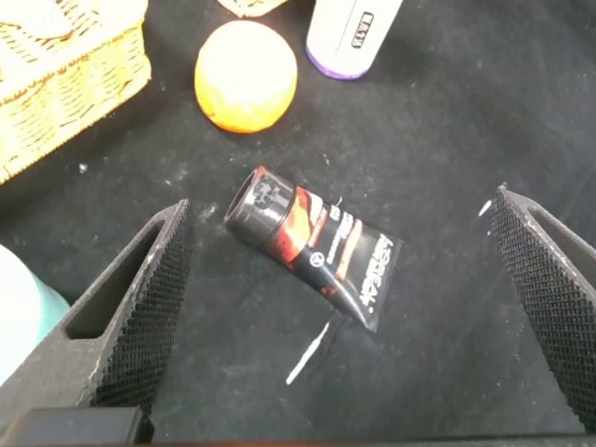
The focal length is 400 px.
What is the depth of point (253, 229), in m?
0.25
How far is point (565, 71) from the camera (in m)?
0.46
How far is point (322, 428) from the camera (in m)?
0.25
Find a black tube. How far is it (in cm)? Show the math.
Pixel: (335, 252)
Edges: (296, 275), (341, 209)
Apparent span = √((341 - 296)² + (275 - 209)²) = 80 px
Real span ≈ 5.5 cm
Distance from the camera = focal length · real span / apparent span = 400 · 5.5 / 80 = 27.5 cm
